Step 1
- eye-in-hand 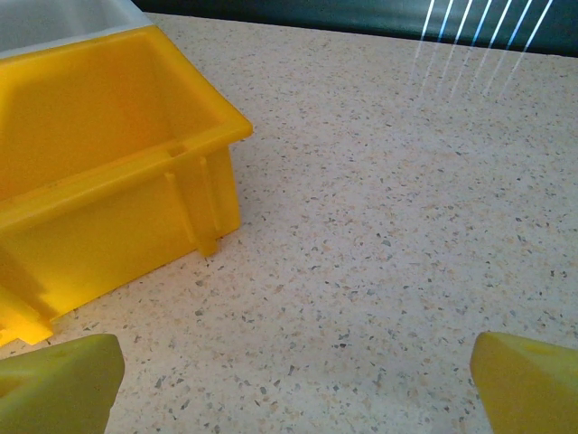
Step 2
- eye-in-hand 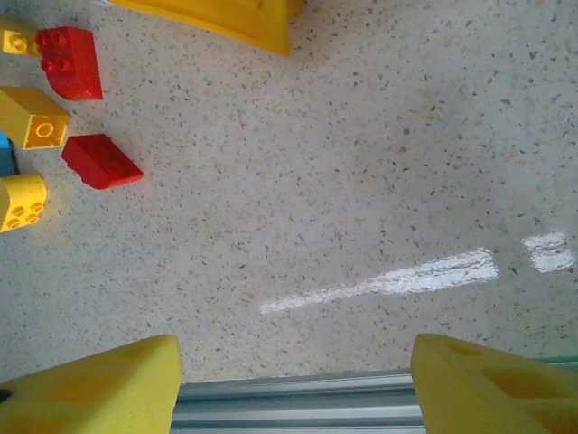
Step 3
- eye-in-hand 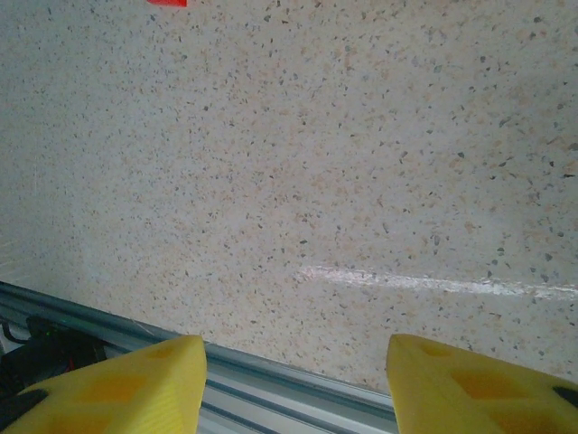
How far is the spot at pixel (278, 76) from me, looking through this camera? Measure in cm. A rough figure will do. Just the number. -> 20
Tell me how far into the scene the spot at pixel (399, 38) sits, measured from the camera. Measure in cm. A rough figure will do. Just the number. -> 16
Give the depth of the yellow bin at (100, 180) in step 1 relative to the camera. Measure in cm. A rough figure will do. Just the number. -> 13
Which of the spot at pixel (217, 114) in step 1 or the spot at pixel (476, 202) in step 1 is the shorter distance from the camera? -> spot at pixel (217, 114) in step 1
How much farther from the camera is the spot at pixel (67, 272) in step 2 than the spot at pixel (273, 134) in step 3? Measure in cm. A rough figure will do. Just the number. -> 13
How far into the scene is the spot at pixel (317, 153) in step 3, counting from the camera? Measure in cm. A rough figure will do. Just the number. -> 20
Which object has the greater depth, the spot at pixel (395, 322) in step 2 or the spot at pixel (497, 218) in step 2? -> spot at pixel (395, 322) in step 2
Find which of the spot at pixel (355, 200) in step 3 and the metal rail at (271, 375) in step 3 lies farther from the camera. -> metal rail at (271, 375) in step 3
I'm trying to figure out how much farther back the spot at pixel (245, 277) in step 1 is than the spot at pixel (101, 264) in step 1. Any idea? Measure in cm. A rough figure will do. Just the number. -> 3
